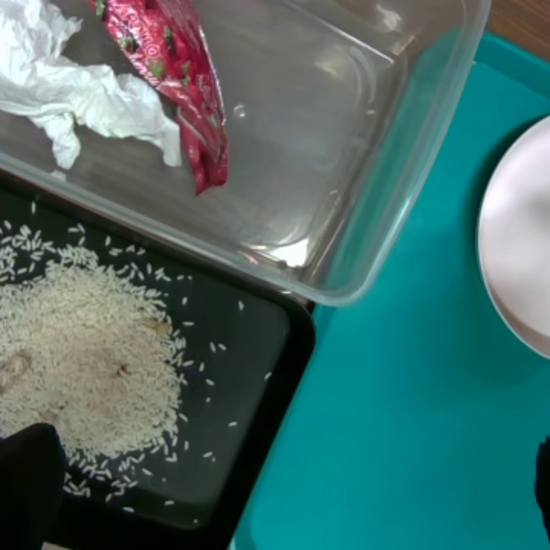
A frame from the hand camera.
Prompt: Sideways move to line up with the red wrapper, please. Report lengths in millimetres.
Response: Left: 86 mm

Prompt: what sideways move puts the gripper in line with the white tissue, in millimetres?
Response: Left: 139 mm

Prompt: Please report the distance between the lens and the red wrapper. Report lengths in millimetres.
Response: 281 mm

